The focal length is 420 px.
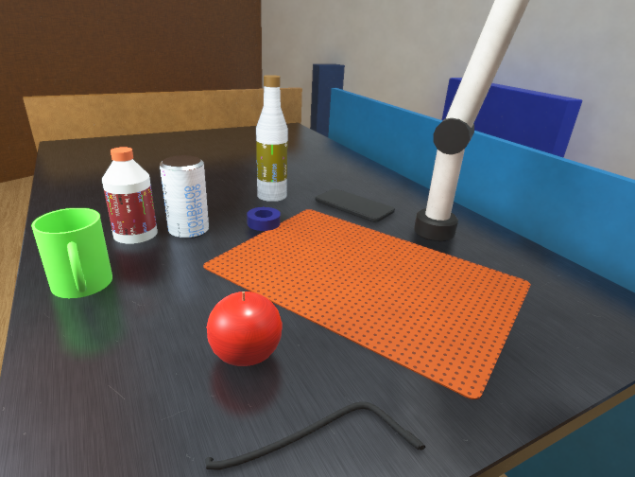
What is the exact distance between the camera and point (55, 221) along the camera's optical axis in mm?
543

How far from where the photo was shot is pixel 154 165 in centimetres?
99.6

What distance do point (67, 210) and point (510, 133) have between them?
2.616 m

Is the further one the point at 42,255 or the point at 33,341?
the point at 42,255

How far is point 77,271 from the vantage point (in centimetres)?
48.1

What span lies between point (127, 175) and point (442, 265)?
19.44 inches

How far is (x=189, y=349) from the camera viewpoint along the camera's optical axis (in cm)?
46.1

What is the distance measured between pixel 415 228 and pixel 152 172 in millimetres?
600

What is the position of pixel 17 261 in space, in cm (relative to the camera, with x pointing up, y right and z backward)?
(-10.3, -133.0, -184.1)

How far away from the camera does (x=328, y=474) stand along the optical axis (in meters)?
0.344

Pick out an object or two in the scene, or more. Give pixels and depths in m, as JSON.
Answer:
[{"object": "mug", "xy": [73, 245], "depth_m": 0.488}, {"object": "bottle", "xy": [271, 144], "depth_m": 0.784}]

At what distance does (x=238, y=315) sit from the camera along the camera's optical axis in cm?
41.1

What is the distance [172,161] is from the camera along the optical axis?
0.648 m

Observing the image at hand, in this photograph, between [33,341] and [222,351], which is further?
[33,341]

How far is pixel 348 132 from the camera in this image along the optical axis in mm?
1442

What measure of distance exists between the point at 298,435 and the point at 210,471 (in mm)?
77

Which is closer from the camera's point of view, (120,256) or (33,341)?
(33,341)

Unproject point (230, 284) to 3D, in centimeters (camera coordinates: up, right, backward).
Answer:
(-6.3, -12.0, -57.6)
